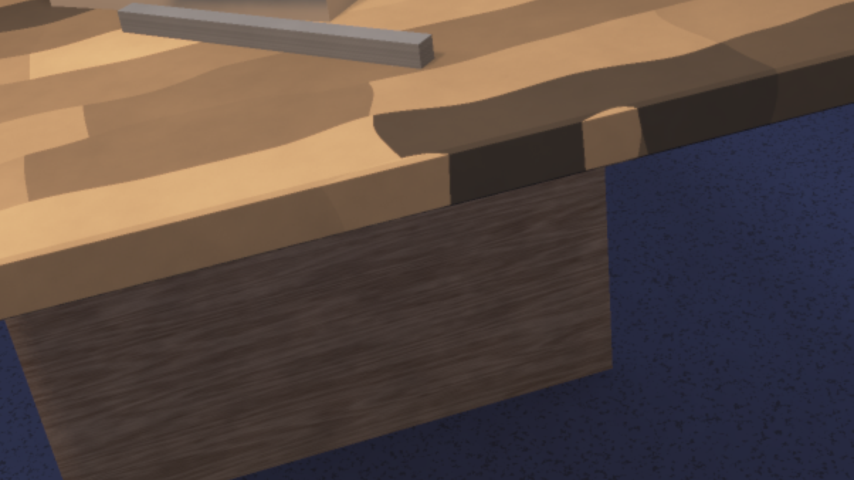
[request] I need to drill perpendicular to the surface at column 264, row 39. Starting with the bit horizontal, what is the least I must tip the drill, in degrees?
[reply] 0
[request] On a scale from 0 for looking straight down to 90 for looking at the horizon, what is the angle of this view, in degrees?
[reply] 58
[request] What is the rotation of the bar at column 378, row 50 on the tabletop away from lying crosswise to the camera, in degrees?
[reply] 30
